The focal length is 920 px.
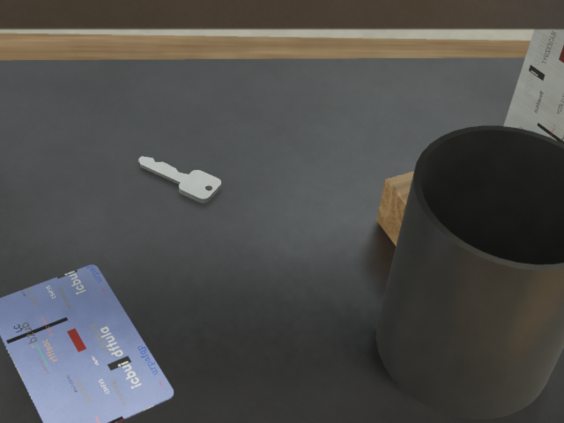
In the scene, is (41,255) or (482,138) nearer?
(482,138)

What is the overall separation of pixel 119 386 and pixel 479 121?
10.87 inches

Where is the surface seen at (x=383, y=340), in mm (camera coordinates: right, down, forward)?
(46, 58, 414)

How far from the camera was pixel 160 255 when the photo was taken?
0.456m

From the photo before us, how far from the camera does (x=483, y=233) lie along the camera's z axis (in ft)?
1.418

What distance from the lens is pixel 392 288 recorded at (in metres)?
0.395

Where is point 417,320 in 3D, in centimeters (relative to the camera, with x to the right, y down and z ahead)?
(5.6, 4.5, 37.9)

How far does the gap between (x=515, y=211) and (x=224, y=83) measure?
8.44 inches

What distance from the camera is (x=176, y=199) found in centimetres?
48.4

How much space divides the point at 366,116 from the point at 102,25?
0.362m

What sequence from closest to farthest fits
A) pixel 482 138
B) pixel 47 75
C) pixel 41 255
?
1. pixel 482 138
2. pixel 41 255
3. pixel 47 75

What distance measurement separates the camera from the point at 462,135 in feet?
1.265

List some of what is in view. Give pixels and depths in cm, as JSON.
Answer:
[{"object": "card", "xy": [78, 350], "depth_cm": 41.1}, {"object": "key", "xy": [186, 182], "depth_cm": 48.9}, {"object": "mug", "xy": [479, 303], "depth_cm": 35.0}]

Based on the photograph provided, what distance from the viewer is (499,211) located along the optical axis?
0.421m

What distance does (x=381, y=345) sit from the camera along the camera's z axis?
419mm

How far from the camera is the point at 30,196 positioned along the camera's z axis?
0.477 metres

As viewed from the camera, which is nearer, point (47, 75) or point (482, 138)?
point (482, 138)

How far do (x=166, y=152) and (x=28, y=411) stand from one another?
17.4cm
